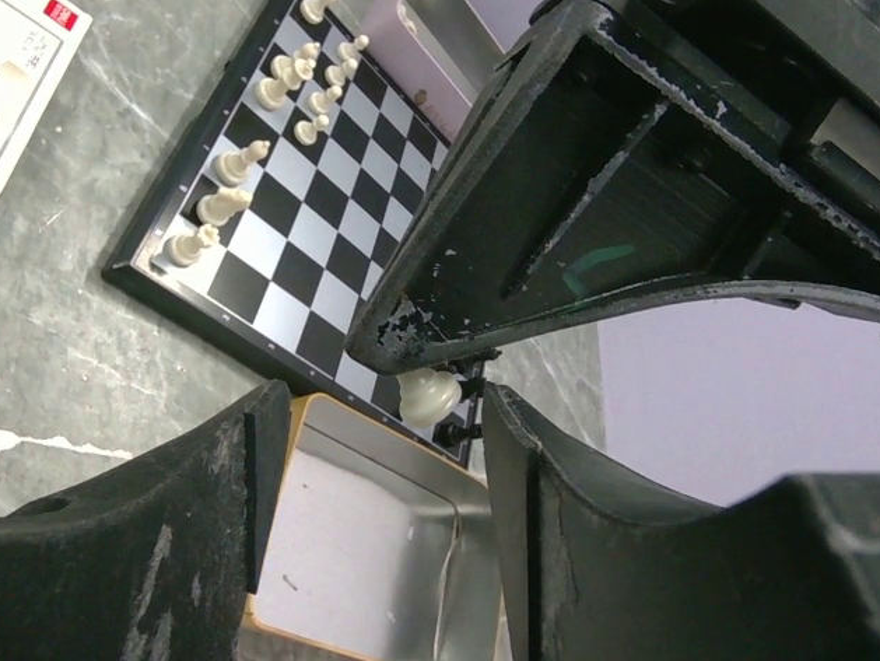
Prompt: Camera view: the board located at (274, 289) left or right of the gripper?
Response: Left

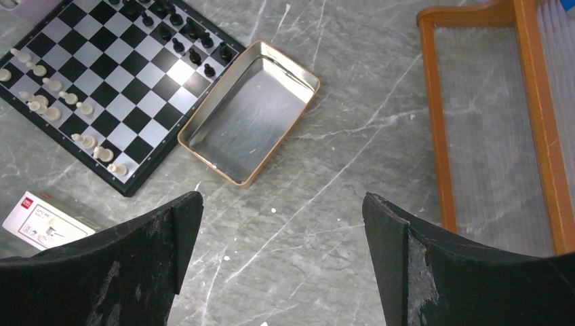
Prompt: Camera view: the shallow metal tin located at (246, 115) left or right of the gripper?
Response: Left

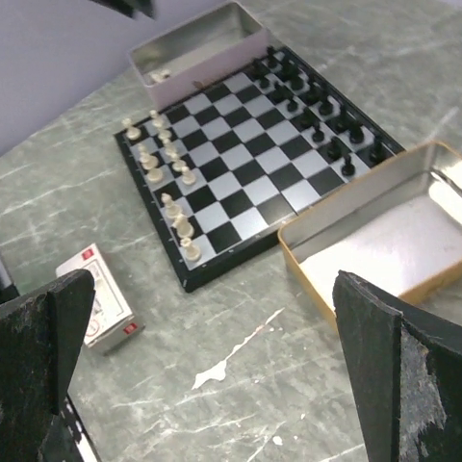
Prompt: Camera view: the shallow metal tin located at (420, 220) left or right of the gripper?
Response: Right

